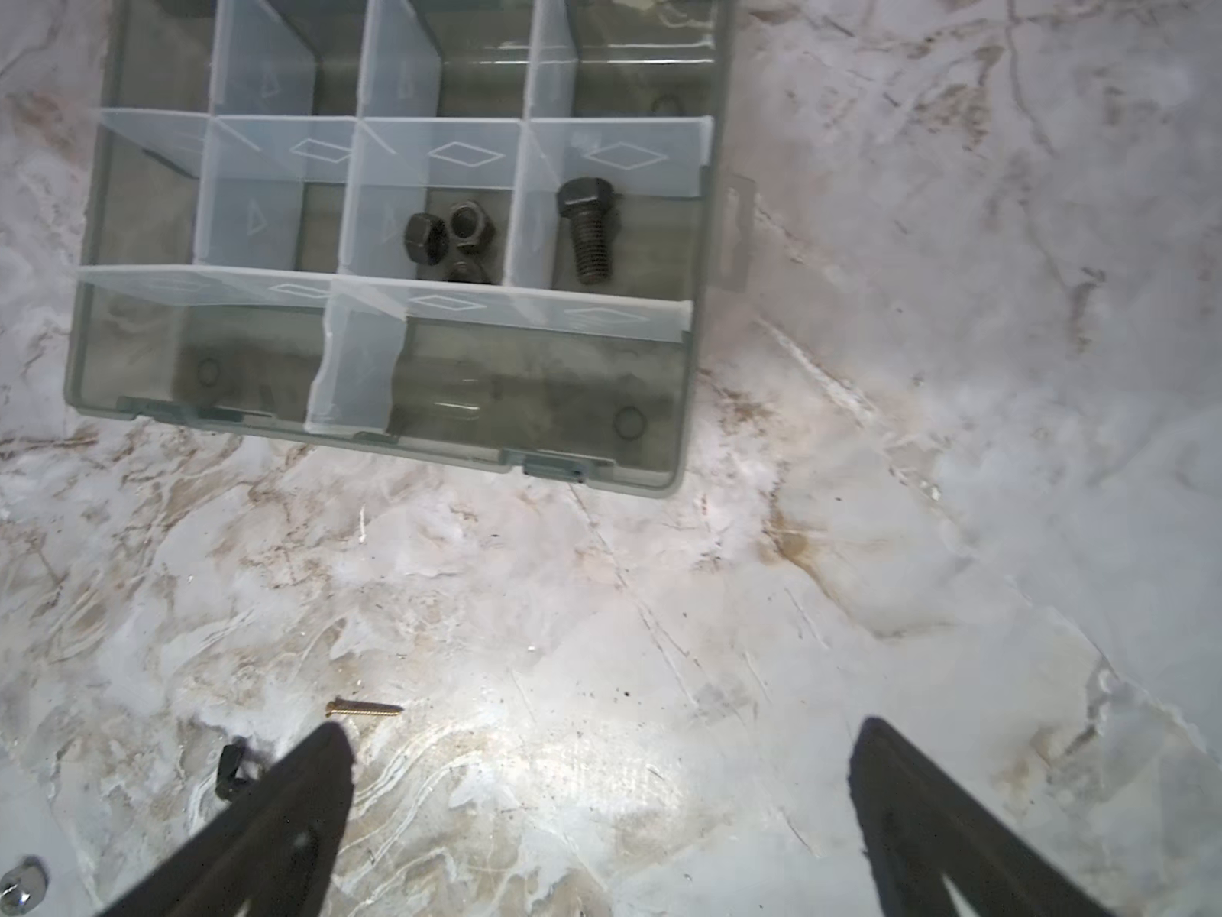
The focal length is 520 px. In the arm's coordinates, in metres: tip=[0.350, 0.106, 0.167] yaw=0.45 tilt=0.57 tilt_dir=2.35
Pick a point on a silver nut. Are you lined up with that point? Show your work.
Silver nut: pixel (25, 880)
Spot straight below the gripper: (664, 592)
Offset right in the image ≈ -0.371 m
Offset up in the image ≈ -0.163 m
Image right, in the arm's axes = (cos(yaw), sin(yaw)) = (cos(0.45), sin(0.45)) = (0.900, 0.435)
Image up, in the arm's axes = (-sin(yaw), cos(yaw)) = (-0.435, 0.900)
Move = offset right × image right + offset up × image up = -0.371 × (0.900, 0.435) + (-0.163) × (-0.435, 0.900) = (-0.263, -0.308) m
New position = tip + move = (0.350, 0.106) + (-0.263, -0.308) = (0.087, -0.202) m
Distance to move = √((-0.263)² + (-0.308)²) = 0.405 m
Lined up (within 0.02 m)? 0.405 ≥ 0.02, so no
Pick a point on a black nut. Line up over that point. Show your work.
Black nut: pixel (427, 243)
Spot straight below the gripper: (664, 592)
Offset right in the image ≈ -0.109 m
Offset up in the image ≈ 0.157 m
Image right, in the arm's axes = (cos(yaw), sin(yaw)) = (cos(0.45), sin(0.45)) = (0.900, 0.435)
Image up, in the arm's axes = (-sin(yaw), cos(yaw)) = (-0.435, 0.900)
Move = offset right × image right + offset up × image up = -0.109 × (0.900, 0.435) + 0.157 × (-0.435, 0.900) = (-0.166, 0.094) m
New position = tip + move = (0.350, 0.106) + (-0.166, 0.094) = (0.184, 0.200) m
Distance to move = √((-0.166)² + 0.094²) = 0.191 m
Already lined up (within 0.02 m)? 0.191 ≥ 0.02, so no
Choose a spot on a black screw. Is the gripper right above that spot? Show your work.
Black screw: pixel (585, 199)
Spot straight below the gripper: (664, 592)
Offset right in the image ≈ -0.030 m
Offset up in the image ≈ 0.166 m
Image right, in the arm's axes = (cos(yaw), sin(yaw)) = (cos(0.45), sin(0.45)) = (0.900, 0.435)
Image up, in the arm's axes = (-sin(yaw), cos(yaw)) = (-0.435, 0.900)
Move = offset right × image right + offset up × image up = -0.030 × (0.900, 0.435) + 0.166 × (-0.435, 0.900) = (-0.099, 0.136) m
New position = tip + move = (0.350, 0.106) + (-0.099, 0.136) = (0.251, 0.242) m
Distance to move = √((-0.099)² + 0.136²) = 0.168 m
Lined up (within 0.02 m)? 0.168 ≥ 0.02, so no
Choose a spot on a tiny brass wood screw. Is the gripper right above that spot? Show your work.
Tiny brass wood screw: pixel (350, 708)
Spot straight below the gripper: (664, 592)
Offset right in the image ≈ -0.162 m
Offset up in the image ≈ -0.059 m
Image right, in the arm's axes = (cos(yaw), sin(yaw)) = (cos(0.45), sin(0.45)) = (0.900, 0.435)
Image up, in the arm's axes = (-sin(yaw), cos(yaw)) = (-0.435, 0.900)
Move = offset right × image right + offset up × image up = -0.162 × (0.900, 0.435) + (-0.059) × (-0.435, 0.900) = (-0.120, -0.124) m
New position = tip + move = (0.350, 0.106) + (-0.120, -0.124) = (0.230, -0.018) m
Distance to move = √((-0.120)² + (-0.124)²) = 0.173 m
Lined up (within 0.02 m)? 0.173 ≥ 0.02, so no
